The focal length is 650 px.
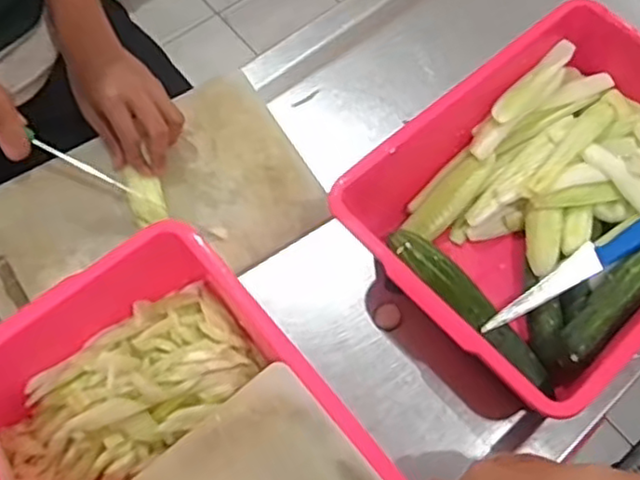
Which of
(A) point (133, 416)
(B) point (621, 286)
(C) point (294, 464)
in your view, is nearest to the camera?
(C) point (294, 464)

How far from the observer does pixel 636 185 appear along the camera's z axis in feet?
2.131

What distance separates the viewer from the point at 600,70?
2.372 ft

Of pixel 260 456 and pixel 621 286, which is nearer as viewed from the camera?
pixel 260 456

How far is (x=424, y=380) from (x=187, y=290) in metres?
0.266

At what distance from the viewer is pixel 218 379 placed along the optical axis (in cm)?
68.3

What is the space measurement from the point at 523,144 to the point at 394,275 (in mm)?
239

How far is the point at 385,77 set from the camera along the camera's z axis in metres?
0.838

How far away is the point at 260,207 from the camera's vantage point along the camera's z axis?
77.9 centimetres

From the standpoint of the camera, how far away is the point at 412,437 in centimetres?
67.2

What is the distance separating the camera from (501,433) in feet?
2.196

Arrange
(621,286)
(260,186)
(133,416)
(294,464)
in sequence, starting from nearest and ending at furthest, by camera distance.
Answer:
(294,464), (621,286), (133,416), (260,186)

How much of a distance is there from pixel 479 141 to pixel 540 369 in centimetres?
25.7

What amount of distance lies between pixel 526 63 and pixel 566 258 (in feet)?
0.760

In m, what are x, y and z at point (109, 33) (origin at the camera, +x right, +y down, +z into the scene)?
(-0.223, -0.230, 0.782)

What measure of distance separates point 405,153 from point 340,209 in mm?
92

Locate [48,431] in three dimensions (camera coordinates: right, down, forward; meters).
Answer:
(-0.245, 0.179, 0.693)

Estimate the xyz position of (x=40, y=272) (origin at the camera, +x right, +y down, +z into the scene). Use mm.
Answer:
(-288, 33, 785)

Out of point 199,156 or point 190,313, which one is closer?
point 190,313

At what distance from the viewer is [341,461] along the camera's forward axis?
1.771 feet

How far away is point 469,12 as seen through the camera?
890 mm

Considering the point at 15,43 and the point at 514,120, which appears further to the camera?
the point at 15,43

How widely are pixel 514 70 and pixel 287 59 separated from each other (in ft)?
0.995
